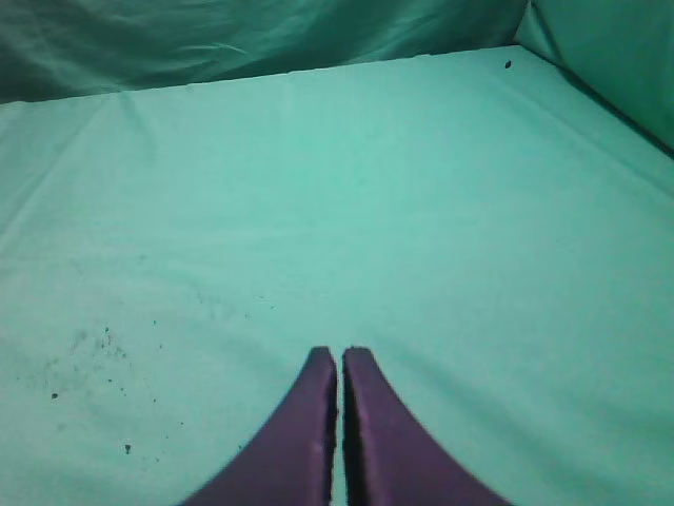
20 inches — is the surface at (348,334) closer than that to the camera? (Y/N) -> Y
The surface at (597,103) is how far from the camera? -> Its depth is about 501 millimeters.
